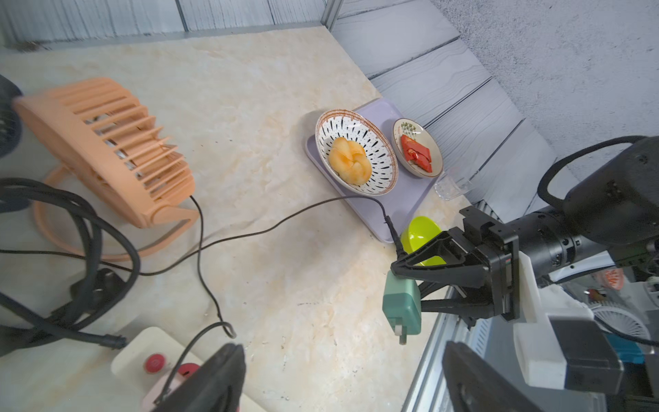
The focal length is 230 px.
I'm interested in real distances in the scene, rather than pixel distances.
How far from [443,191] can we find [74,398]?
2.272 feet

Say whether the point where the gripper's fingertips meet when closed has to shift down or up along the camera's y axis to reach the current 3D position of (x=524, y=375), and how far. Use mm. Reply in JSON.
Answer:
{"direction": "down", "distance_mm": 46}

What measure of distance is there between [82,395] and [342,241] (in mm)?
342

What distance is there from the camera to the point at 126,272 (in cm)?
26.2

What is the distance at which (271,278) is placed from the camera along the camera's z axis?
0.338m

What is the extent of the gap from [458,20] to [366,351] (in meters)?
0.715

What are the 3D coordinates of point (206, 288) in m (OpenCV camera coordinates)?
(-0.167, 0.083, 0.294)

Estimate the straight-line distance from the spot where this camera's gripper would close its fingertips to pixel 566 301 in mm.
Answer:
192

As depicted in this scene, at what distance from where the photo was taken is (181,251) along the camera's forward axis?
0.297 meters

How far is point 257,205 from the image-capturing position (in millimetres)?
370

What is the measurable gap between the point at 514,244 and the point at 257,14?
631 millimetres

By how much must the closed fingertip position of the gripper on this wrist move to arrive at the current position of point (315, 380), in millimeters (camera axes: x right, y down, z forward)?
(-30, 156, 220)

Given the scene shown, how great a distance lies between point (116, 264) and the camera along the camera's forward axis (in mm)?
258

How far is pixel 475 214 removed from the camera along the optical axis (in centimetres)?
22.5

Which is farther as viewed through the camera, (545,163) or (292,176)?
(545,163)

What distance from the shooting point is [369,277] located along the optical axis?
1.374ft

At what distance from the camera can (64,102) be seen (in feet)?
0.580

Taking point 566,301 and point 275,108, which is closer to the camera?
point 566,301

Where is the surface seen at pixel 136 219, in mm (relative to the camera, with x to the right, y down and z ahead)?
(-192, 0, 221)

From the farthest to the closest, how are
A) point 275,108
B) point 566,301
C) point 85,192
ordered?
point 275,108 → point 85,192 → point 566,301

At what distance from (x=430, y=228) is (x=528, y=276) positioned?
1.019 feet

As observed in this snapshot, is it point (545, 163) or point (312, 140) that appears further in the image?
point (545, 163)

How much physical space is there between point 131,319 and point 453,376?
31.8 cm

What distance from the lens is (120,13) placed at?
1.153 ft

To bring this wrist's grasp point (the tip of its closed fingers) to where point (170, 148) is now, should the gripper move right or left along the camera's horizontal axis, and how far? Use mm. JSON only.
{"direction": "left", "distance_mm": 162}

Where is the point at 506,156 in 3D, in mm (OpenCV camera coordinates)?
(463, -162, 633)

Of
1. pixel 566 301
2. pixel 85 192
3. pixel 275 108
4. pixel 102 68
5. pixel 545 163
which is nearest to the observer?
pixel 566 301
